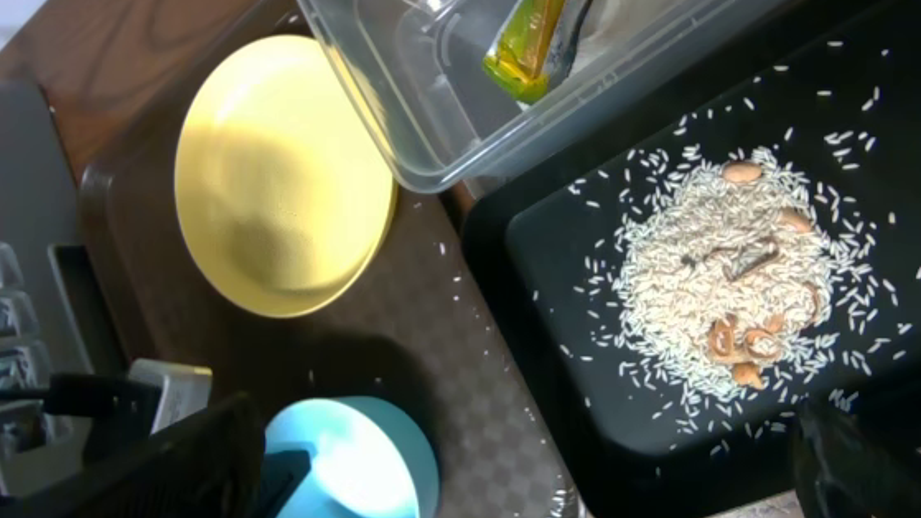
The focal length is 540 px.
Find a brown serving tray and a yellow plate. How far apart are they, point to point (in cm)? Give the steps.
Brown serving tray: pixel (401, 345), depth ≈ 34.3 cm
Yellow plate: pixel (284, 177), depth ≈ 37.1 cm
Difference across the image ≈ 14.2 cm
Depth difference = 37.1 − 34.3 = 2.8 cm
Distance = √(difference across the image² + depth difference²) = √(14.2² + 2.8²) = 14.5 cm
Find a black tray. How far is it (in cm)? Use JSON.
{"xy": [653, 487], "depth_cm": 28.5}
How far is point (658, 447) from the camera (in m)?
0.289
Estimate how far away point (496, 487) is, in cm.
32.2
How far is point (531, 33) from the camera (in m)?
0.263
